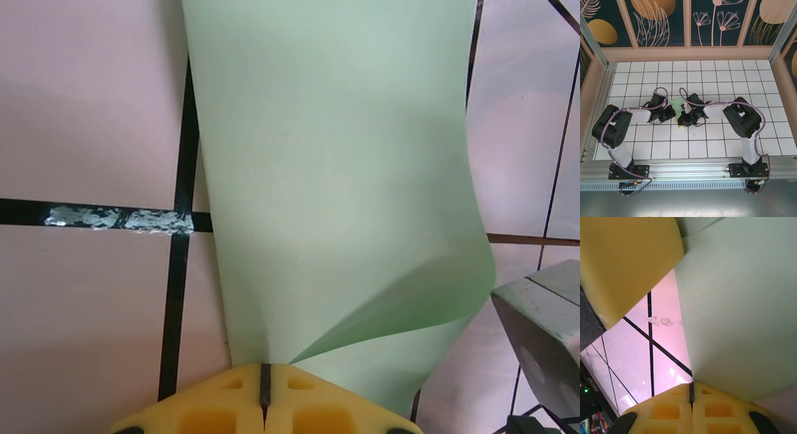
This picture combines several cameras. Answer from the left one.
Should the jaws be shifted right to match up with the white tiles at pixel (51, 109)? No
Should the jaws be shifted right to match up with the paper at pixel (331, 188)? Yes
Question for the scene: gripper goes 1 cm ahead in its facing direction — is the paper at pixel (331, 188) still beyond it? Yes
